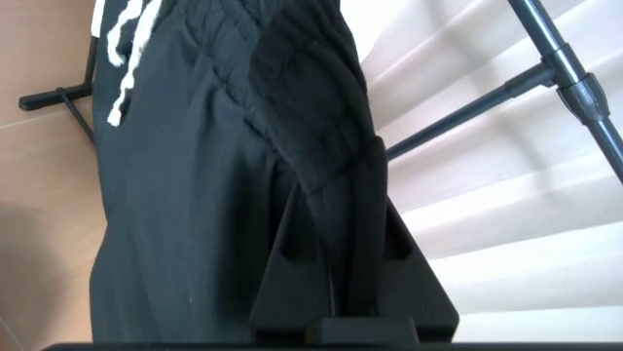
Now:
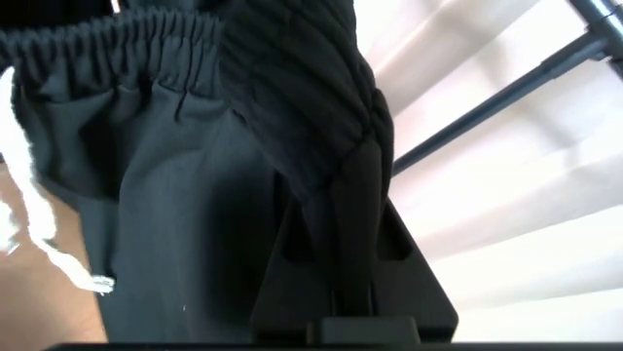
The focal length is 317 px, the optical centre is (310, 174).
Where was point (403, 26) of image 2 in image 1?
[410, 40]
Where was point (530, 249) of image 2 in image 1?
[498, 262]
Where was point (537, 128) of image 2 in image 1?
[517, 149]
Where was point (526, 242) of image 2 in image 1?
[495, 255]
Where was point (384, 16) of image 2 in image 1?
[394, 27]
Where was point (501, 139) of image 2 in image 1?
[484, 155]
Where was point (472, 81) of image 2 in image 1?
[464, 99]
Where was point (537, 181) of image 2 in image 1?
[511, 199]
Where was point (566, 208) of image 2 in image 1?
[534, 227]
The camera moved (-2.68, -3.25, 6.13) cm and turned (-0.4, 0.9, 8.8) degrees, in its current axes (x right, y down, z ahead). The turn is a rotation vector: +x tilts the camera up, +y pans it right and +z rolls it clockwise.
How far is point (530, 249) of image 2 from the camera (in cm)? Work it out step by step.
Match in image 1: (498, 262)
Lens distortion: small
Without the rotation = (498, 262) rotated by (0.4, -0.9, -8.8) degrees = (502, 230)
Shift in x = 502 - 530 = -28 px
Pixels from centre = 502 - 310 = 192 px
Depth = (focal length · move right - pixels from centre · move ahead) / shift = (317 · (-2.68) - 192 · 6.13) / (-28) = (-849.56 - 1176.96) / (-28) = -2026.52 / (-28) = 72.4 cm
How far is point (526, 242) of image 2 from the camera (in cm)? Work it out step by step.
Match in image 1: (495, 255)
Lens distortion: small
Without the rotation = (495, 255) rotated by (0.4, -0.9, -8.8) degrees = (498, 223)
Shift in x = 498 - 526 = -28 px
Pixels from centre = 498 - 310 = 188 px
Depth = (focal length · move right - pixels from centre · move ahead) / shift = (317 · (-2.68) - 188 · 6.13) / (-28) = (-849.56 - 1152.44) / (-28) = -2002 / (-28) = 71.5 cm
